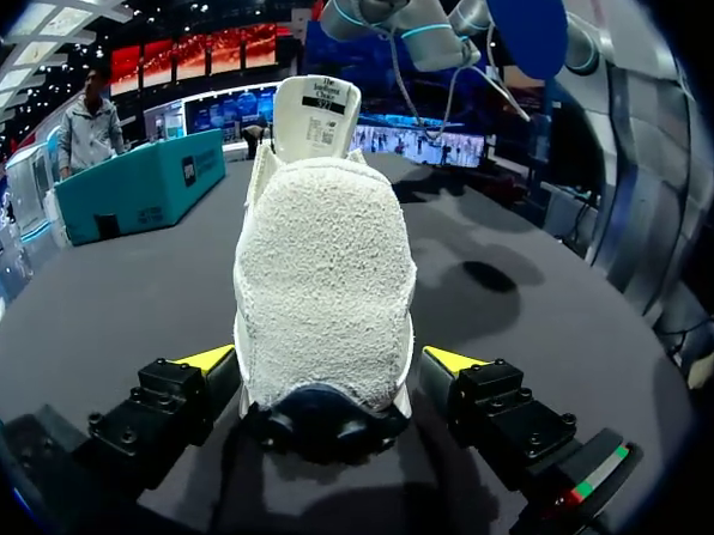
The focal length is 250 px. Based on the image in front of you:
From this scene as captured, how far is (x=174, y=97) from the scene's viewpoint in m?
3.347

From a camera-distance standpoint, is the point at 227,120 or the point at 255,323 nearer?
the point at 255,323

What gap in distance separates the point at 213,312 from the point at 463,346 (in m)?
0.195

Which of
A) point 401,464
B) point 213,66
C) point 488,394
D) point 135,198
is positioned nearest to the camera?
point 488,394

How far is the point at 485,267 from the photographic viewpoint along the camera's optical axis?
0.828 ft

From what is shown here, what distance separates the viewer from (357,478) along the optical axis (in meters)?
0.092

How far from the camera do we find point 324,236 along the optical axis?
2.77 inches

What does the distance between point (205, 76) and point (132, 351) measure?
19.564 feet

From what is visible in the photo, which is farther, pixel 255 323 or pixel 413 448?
pixel 413 448

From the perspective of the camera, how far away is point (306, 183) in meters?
0.070

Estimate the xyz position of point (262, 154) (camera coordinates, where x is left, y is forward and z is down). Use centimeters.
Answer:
(5.3, 12.6, -6.4)

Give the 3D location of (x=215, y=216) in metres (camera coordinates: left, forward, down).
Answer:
(0.230, 0.362, -0.083)

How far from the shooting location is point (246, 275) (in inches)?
2.77

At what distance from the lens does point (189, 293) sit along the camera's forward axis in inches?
7.91

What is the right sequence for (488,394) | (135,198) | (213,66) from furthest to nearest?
1. (213,66)
2. (135,198)
3. (488,394)

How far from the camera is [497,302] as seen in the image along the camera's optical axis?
0.204 m

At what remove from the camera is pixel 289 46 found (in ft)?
12.211

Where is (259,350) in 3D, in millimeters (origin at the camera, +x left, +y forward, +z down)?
(29, 69, 25)

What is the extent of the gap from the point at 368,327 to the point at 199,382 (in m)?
0.058

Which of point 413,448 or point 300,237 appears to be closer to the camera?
point 300,237

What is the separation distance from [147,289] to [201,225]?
0.158 m

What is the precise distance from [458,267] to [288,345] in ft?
0.730

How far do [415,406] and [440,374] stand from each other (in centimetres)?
5.3
